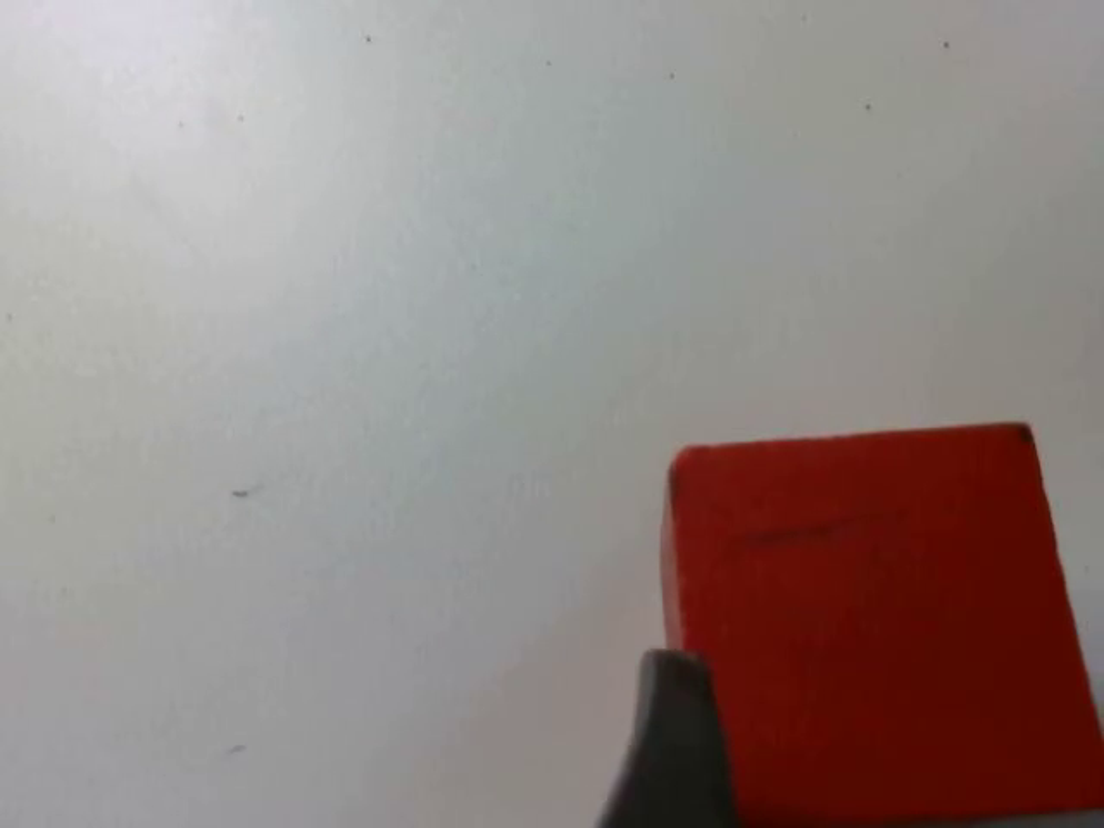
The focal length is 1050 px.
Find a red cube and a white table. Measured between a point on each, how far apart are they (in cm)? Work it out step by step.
Red cube: at (863, 604), depth ~ 12.8 cm
White table: at (345, 345), depth ~ 20.9 cm
Difference in the image plane ~ 8.8 cm
Depth difference = 20.9 - 12.8 = 8.1 cm
Total distance = sqrt(difference in the image plane**2 + depth difference**2) = sqrt(8.8**2 + 8.1**2) = 12.0 cm
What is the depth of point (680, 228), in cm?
21.4
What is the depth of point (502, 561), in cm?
19.1
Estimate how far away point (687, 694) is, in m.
0.104
